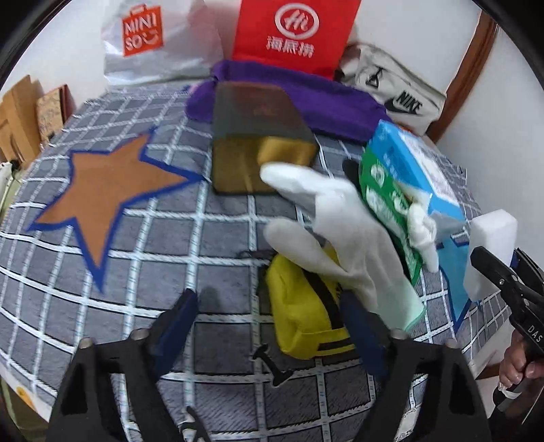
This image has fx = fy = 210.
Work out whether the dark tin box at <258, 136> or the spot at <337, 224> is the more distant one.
the dark tin box

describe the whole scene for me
A cloth-covered surface with a grid pattern and a star on it holds a loose pile of soft, colorful items and a dark box. Bags and a folded cloth sit at the far end. Blurry dark gripper parts show along the bottom edge.

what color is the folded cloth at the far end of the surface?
It's purple.

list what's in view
A patterned cloth with a star, a dark box, a purple folded cloth, a red bag, white plastic bags, a sheer white item, a yellow item, a green item and a blue and white packet.

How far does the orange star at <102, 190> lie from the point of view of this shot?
5.8 inches

